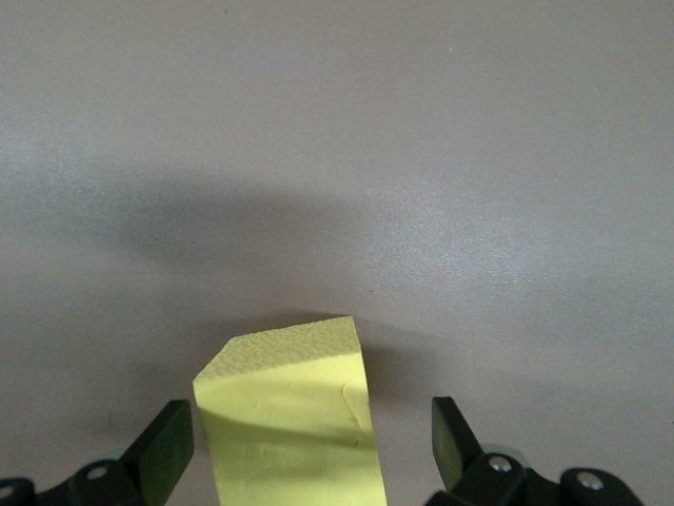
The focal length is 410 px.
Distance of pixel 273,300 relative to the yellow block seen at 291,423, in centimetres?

Straight line: 7.0 centimetres.

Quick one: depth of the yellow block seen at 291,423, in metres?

Around 0.140 metres.

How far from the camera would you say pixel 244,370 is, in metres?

Around 0.144 metres.

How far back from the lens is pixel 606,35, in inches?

It's 7.7 inches away.

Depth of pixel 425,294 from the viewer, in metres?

Roughly 0.199 metres.

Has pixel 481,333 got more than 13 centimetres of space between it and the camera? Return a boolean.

True

